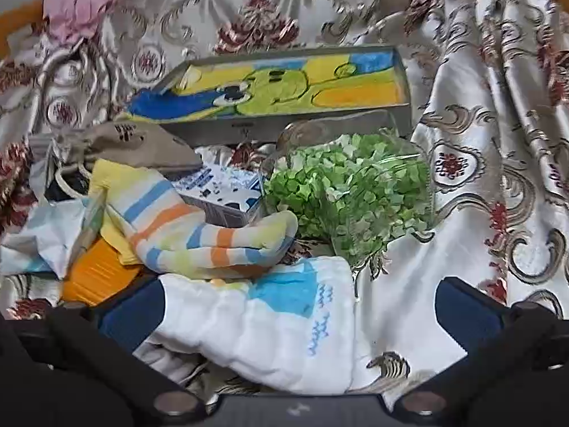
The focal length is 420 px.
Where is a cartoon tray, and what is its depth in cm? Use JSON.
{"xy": [211, 99], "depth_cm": 60.7}
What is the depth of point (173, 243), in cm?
24.8
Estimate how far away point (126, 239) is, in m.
0.276
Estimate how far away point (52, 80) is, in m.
0.568
